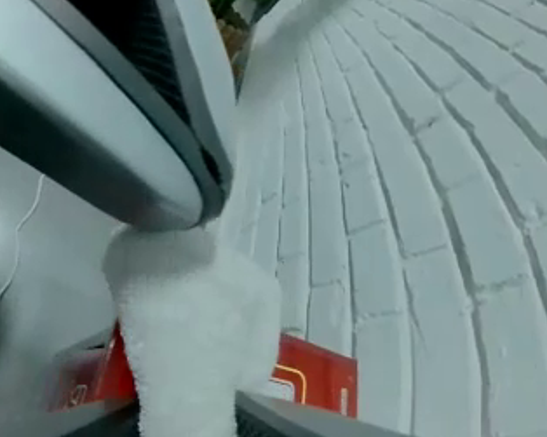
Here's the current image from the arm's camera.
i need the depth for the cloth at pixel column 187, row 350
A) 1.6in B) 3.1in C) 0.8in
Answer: B
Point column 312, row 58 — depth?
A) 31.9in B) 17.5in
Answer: A
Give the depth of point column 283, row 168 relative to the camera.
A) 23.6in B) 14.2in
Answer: A
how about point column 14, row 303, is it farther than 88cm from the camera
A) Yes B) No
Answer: B
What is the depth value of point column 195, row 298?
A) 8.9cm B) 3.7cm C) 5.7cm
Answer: A
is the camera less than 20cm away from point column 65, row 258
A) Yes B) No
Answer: B
